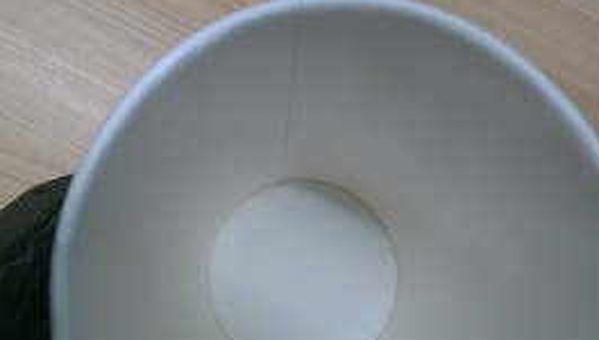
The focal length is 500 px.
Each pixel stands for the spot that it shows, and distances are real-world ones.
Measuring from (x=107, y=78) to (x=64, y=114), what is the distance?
19 mm

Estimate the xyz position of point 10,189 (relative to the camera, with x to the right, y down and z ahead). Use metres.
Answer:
(-0.094, 0.006, 0.159)

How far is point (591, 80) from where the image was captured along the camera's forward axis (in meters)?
0.186

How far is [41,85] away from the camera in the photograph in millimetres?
167

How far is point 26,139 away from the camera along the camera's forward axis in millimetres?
163

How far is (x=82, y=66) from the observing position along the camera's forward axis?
170 millimetres

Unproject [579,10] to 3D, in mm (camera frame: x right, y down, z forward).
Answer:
(111, -63, 193)

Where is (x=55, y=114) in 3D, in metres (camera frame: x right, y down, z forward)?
(-0.083, -0.019, 0.165)

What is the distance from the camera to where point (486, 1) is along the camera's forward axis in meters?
0.190

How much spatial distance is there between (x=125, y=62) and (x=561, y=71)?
16.1 cm

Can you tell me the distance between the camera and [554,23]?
190 millimetres

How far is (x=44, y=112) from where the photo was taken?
0.165 metres

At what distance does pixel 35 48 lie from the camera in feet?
0.557

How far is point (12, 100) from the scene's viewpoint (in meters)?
0.165
